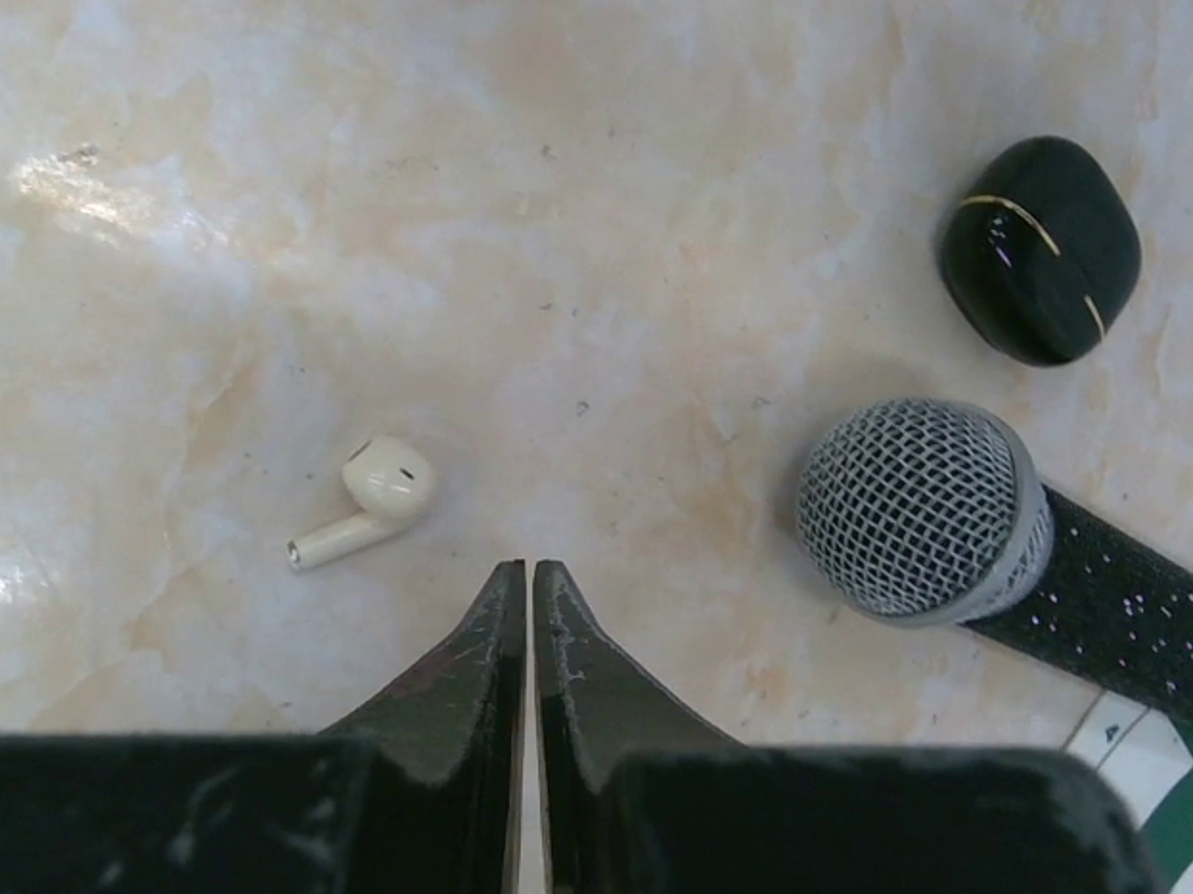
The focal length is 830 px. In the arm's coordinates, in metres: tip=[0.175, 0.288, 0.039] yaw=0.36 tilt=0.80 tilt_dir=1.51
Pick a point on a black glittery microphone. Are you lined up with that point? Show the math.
Black glittery microphone: at (945, 540)
Going straight down, the gripper lands at: (480, 542)
Error right in the image: about 0.081 m
Error up in the image: about 0.004 m
Image right, in the arm's axes = (cos(yaw), sin(yaw)) = (cos(0.36), sin(0.36)) = (0.936, 0.352)
Image up, in the arm's axes = (-sin(yaw), cos(yaw)) = (-0.352, 0.936)
Move = error right * image right + error up * image up = 0.081 * (0.936, 0.352) + 0.004 * (-0.352, 0.936) = (0.074, 0.032) m
New position = tip + move = (0.175, 0.288) + (0.074, 0.032) = (0.249, 0.320) m
Distance to move = sqrt(0.074^2 + 0.032^2) = 0.081 m
Lined up (within 0.02 m)? 0.081 >= 0.02, so no
